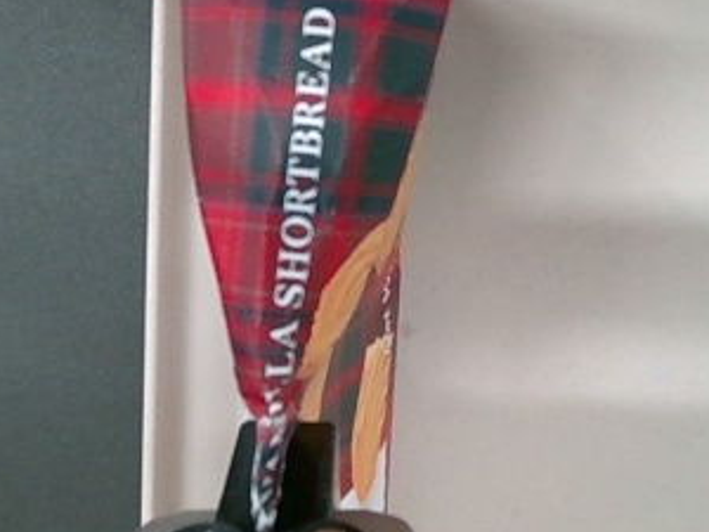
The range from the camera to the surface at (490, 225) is 24.6cm.
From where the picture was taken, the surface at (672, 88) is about 24.0cm away.
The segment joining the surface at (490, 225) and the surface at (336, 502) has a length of 11.1cm.
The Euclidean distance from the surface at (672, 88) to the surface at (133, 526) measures 18.9cm.
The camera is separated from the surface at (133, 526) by 26.2cm.
